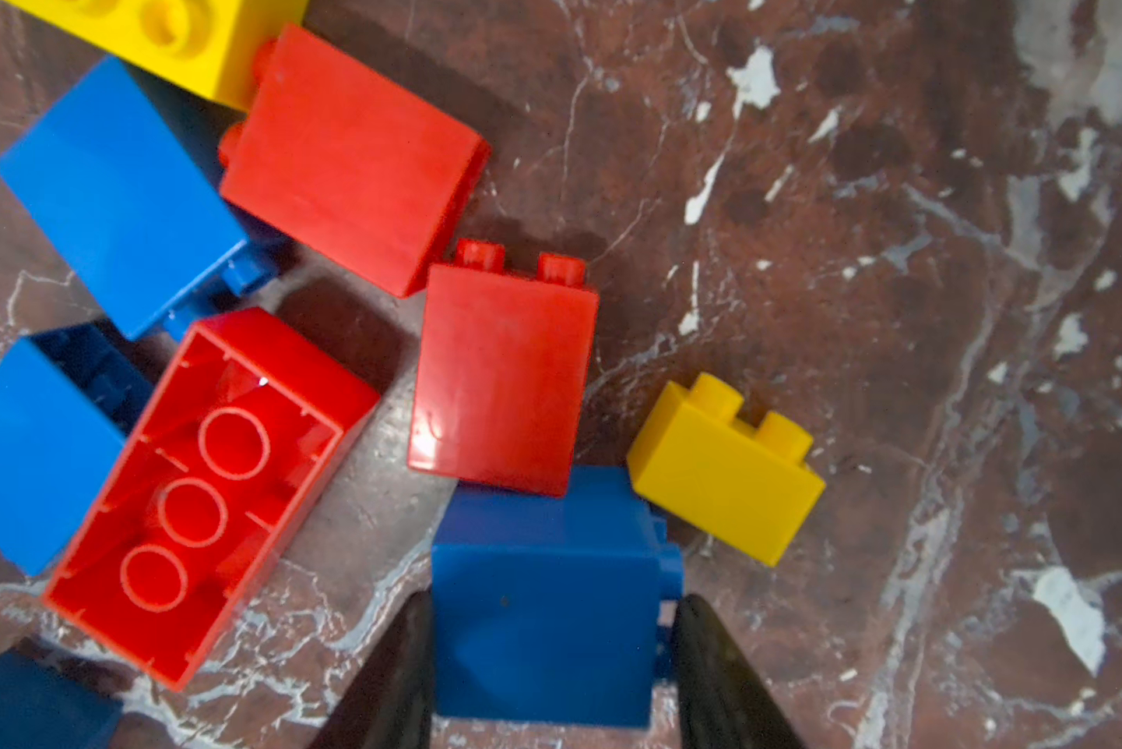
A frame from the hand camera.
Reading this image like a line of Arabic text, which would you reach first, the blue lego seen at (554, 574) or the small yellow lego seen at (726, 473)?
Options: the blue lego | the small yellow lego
the small yellow lego
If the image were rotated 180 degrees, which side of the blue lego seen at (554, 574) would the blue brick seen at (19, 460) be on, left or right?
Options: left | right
right
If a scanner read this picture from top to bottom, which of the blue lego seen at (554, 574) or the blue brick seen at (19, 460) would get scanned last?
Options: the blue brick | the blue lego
the blue lego
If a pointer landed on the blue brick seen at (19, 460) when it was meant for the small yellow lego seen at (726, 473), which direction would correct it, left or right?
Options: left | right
right
